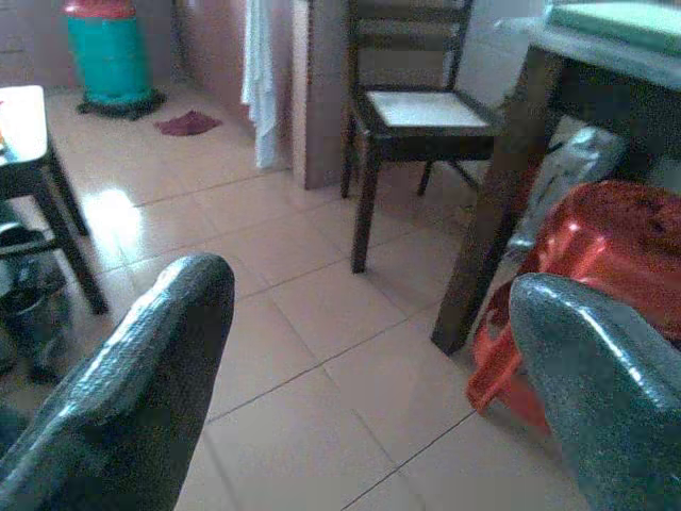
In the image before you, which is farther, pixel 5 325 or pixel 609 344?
pixel 5 325

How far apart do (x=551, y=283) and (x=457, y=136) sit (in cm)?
96.4

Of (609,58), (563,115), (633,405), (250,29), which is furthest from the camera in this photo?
(250,29)

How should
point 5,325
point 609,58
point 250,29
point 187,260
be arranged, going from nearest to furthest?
point 187,260, point 609,58, point 5,325, point 250,29

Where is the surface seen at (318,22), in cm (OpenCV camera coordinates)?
(-7.3, -64.1, 119.3)

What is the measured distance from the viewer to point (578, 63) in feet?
1.87

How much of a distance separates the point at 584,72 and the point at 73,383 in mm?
673

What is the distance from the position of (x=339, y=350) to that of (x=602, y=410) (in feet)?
3.21

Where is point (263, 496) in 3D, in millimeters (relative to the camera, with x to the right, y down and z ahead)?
(-149, 440, 785)

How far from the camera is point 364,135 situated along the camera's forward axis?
99.7 centimetres

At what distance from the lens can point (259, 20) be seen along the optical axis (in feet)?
4.22

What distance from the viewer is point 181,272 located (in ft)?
0.29

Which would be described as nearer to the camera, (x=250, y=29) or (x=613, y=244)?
(x=613, y=244)

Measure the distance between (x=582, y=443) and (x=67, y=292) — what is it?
49.53 inches

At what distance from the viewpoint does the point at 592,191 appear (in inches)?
29.24

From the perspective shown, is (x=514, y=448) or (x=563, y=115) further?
(x=514, y=448)

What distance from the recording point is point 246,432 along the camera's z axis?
2.840ft

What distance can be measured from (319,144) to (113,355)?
143.3cm

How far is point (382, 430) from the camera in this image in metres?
0.89

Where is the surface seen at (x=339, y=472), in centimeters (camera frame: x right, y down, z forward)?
(-1.0, 41.5, 82.6)

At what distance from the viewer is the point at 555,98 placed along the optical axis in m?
0.61

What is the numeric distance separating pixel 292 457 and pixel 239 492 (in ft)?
0.36

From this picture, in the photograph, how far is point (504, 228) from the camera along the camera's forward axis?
778mm
